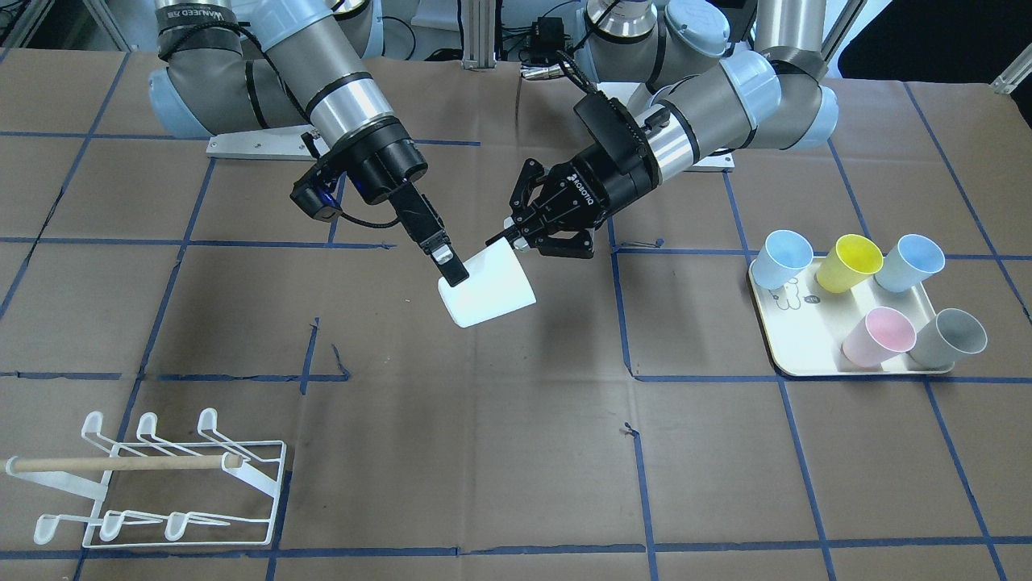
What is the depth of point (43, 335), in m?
0.858
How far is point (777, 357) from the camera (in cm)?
89.1
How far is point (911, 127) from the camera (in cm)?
116.7
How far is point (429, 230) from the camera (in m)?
0.510
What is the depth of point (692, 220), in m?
1.029
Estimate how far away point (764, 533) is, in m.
0.762
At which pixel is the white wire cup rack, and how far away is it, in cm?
(122, 484), 74.9 cm
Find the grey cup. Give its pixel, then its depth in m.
(952, 334), 0.883 m
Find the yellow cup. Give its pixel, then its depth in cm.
(851, 260), 94.0 cm
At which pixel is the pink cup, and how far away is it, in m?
(884, 332), 0.881 m
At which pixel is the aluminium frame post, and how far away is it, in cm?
(480, 17), 109.4 cm
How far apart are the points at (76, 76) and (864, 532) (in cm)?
161.2
